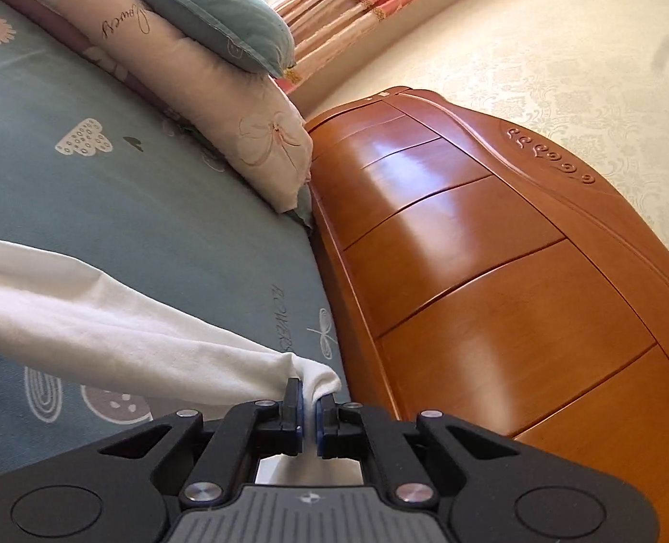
Along the viewing direction, how far away is pixel column 369, row 375?
Answer: 54.5 centimeters.
Along the viewing direction, how far away is pixel column 194, row 273?
Answer: 42.2 centimeters.
Along the viewing direction, how far away is pixel column 356, row 87?
Answer: 193.3 centimeters.
Along the viewing direction, how far away is pixel column 95, row 354?
Answer: 10.7 centimeters.
Along the viewing direction, how far away is pixel column 309, row 246?
Answer: 85.0 centimeters.
Along the viewing direction, how far away is pixel column 464, row 436?
Answer: 7.7 centimeters.
Pixel column 194, row 273 from pixel column 95, row 354, distance?
Answer: 32.7 centimeters.
